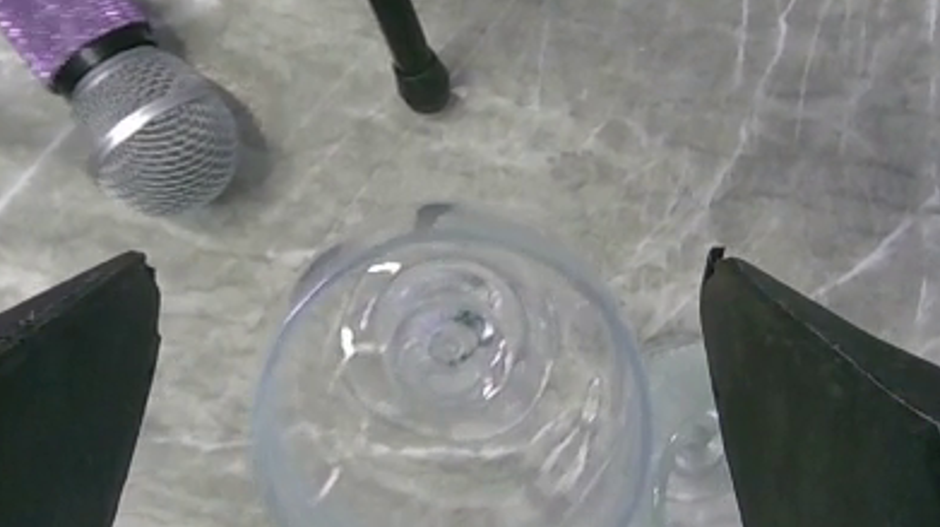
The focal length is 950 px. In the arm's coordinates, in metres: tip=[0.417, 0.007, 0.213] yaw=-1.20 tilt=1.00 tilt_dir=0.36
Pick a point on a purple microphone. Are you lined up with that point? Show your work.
Purple microphone: at (159, 128)
Where the gripper would land if it went straight down: (441, 280)
Gap right in the image ~ -0.088 m
Gap up in the image ~ 0.046 m
Image right, in the arm's axes = (cos(yaw), sin(yaw)) = (cos(-1.20), sin(-1.20)) = (0.362, -0.932)
Image up, in the arm's axes = (-sin(yaw), cos(yaw)) = (0.932, 0.362)
Move = gap right * image right + gap up * image up = -0.088 * (0.362, -0.932) + 0.046 * (0.932, 0.362) = (0.011, 0.099) m
New position = tip + move = (0.417, 0.007) + (0.011, 0.099) = (0.428, 0.106) m
Length of the move = sqrt(0.011**2 + 0.099**2) = 0.100 m
Lined up (within 0.02 m)? 0.100 >= 0.02, so no
